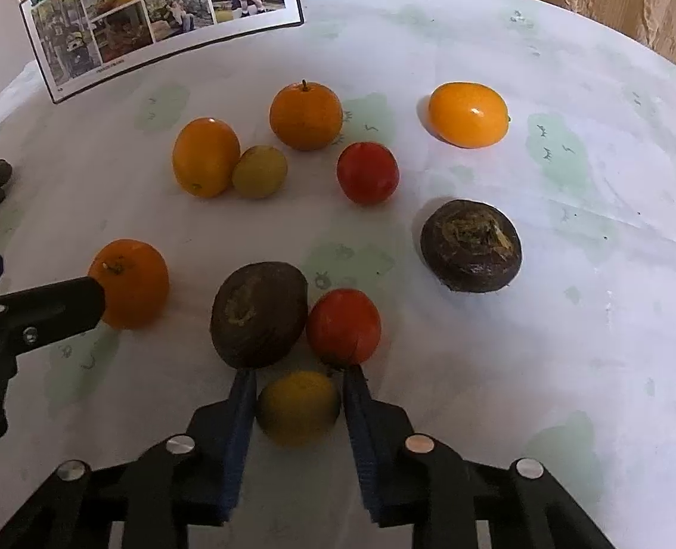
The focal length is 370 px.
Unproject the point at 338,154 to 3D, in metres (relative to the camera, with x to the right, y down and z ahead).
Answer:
(0.001, -0.064, 0.189)

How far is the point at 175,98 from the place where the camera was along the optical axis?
241mm

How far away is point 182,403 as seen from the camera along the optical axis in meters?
0.130

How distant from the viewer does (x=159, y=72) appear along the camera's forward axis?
0.898 ft

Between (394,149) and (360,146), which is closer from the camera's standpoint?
(360,146)

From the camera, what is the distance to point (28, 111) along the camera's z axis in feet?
0.994

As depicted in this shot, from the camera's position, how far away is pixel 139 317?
0.134m

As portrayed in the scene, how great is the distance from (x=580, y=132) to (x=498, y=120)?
0.279ft

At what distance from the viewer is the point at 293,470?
0.381ft

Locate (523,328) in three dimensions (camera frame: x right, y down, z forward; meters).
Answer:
(0.076, 0.021, 0.135)

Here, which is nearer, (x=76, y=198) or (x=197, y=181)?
(x=197, y=181)

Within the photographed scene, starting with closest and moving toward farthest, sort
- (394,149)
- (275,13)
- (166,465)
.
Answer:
(166,465) → (394,149) → (275,13)

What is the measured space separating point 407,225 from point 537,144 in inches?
4.19

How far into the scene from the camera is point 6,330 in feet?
0.218

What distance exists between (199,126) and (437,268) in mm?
131

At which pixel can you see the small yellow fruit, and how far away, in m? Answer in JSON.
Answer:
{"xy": [296, 407], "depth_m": 0.107}

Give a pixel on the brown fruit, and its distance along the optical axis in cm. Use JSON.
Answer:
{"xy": [258, 313], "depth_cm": 12.0}

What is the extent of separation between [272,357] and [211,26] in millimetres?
323

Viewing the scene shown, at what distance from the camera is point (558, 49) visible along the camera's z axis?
24.8 cm
